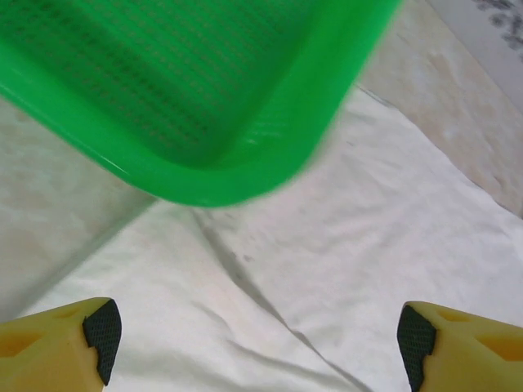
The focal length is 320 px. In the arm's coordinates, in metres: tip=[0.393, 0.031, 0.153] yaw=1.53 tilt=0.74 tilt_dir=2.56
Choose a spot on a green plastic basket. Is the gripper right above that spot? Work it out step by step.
Green plastic basket: at (204, 101)
Where the gripper would land: (170, 279)
Offset right in the picture ≈ 0.018 m
Offset up in the picture ≈ 0.130 m
Picture right, in the arm's axes = (cos(yaw), sin(yaw)) = (cos(1.53), sin(1.53)) = (0.041, 0.999)
Picture up, in the arm's axes = (-sin(yaw), cos(yaw)) = (-0.999, 0.041)
Move = offset right · picture right + offset up · picture up = 0.018 · (0.041, 0.999) + 0.130 · (-0.999, 0.041) = (-0.129, 0.023) m
New position = tip + move = (0.393, 0.031) + (-0.129, 0.023) = (0.264, 0.054) m
Length of the move = √((-0.129)² + 0.023²) = 0.131 m
Lined up (within 0.02 m)? 0.131 ≥ 0.02, so no
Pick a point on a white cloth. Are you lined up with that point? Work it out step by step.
White cloth: at (279, 291)
Where the gripper would land: (170, 279)
Offset right in the picture ≈ 0.084 m
Offset up in the picture ≈ -0.012 m
Picture right, in the arm's axes = (cos(yaw), sin(yaw)) = (cos(1.53), sin(1.53)) = (0.041, 0.999)
Picture up, in the arm's axes = (-sin(yaw), cos(yaw)) = (-0.999, 0.041)
Move = offset right · picture right + offset up · picture up = 0.084 · (0.041, 0.999) + (-0.012) · (-0.999, 0.041) = (0.015, 0.083) m
New position = tip + move = (0.393, 0.031) + (0.015, 0.083) = (0.408, 0.114) m
Length of the move = √(0.015² + 0.083²) = 0.084 m
Lined up (within 0.02 m)? 0.084 ≥ 0.02, so no
